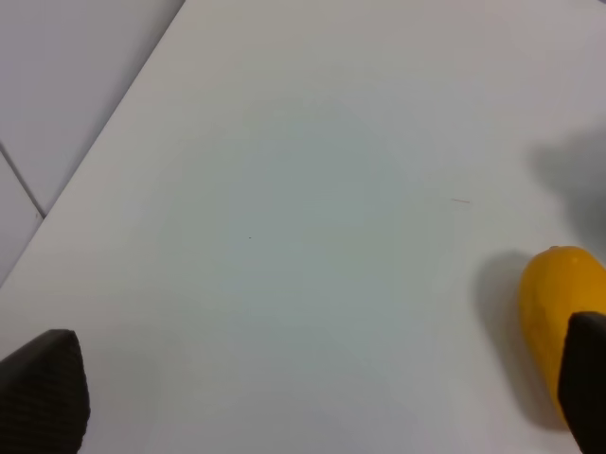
If you stretched a string from the spot at (588, 324) straight to the spot at (27, 361), how long would it be? Answer: 10.6 cm
If you stretched a string from the spot at (58, 356) straight to the spot at (61, 368), how long would it be? Answer: 0.3 cm
If you stretched a string from the spot at (603, 414) straight to the spot at (600, 324), how long would it be? Answer: 1.8 cm
Find the distance between the spot at (58, 356) and the camera. Answer: 10.7 cm
So how far away from us is the spot at (600, 324) in this picture? Answer: 11.6 cm
Give the depth of the spot at (32, 391) relative to the camera. Answer: 9.7 cm
Let me know the depth of the spot at (588, 324). Answer: 11.5 cm
Is the spot at (603, 414) less than 7 cm away from where the picture was taken? Answer: no
